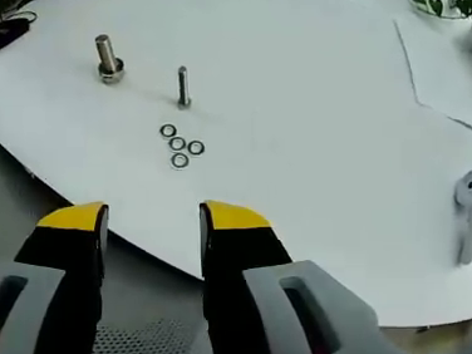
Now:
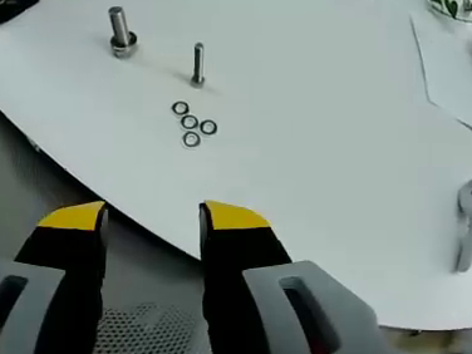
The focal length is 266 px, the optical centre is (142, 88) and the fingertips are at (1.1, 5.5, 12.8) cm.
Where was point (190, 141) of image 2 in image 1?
[178, 162]
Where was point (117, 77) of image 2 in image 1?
[105, 103]
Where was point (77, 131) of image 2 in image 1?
[69, 157]
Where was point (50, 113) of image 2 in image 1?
[43, 140]
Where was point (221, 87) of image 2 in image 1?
[208, 107]
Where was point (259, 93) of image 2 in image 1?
[244, 111]
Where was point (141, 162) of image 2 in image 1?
[132, 185]
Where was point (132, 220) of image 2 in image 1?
[127, 241]
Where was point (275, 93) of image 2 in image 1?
[261, 109]
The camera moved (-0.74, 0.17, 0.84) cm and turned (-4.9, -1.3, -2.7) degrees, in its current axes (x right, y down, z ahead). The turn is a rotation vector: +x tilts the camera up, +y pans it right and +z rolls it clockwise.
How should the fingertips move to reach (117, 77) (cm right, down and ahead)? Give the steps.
Match in image 1: (105, 103)
Lens distortion: small
Without the rotation = (105, 103) rotated by (4.9, 1.3, 2.7) degrees = (111, 79)
Parallax in x = 111 - 117 = -6 px, too small to triangulate
Estimated depth ≈ 32.8 cm
Right of the camera = (x - centre x) · depth / focal length = (117 - 142) · 32.8 / 266 = -3.1 cm
Down from the camera = (y - centre y) · depth / focal length = (77 - 88) · 32.8 / 266 = -1.4 cm
Offset = (right, down, depth) - fingertips = (-3.1, -1.4, 32.8) - (1.1, 5.5, 12.8) = (-4.2, -6.9, 20.0) cm
Between the fingers? no
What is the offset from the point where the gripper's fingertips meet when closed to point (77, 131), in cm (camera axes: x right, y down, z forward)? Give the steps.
Match in image 1: (69, 157)
Lens distortion: small
Without the rotation = (69, 157) rotated by (4.9, 1.3, 2.7) degrees = (74, 130)
Parallax in x = 74 - 77 = -3 px, too small to triangulate
Estimated depth ≈ 28.7 cm
Right of the camera ≈ -7.3 cm
Down from the camera ≈ 4.8 cm
Offset = (right, down, depth) - fingertips = (-7.3, 4.8, 28.7) - (1.1, 5.5, 12.8) = (-8.4, -0.7, 15.9) cm
Between the fingers? no
